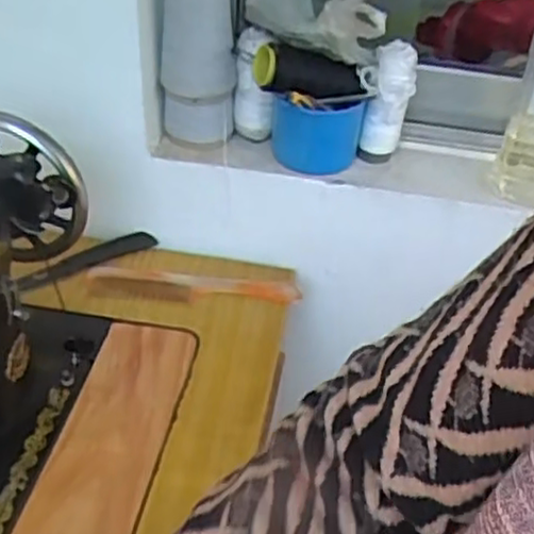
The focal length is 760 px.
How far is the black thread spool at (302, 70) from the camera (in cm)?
74.5
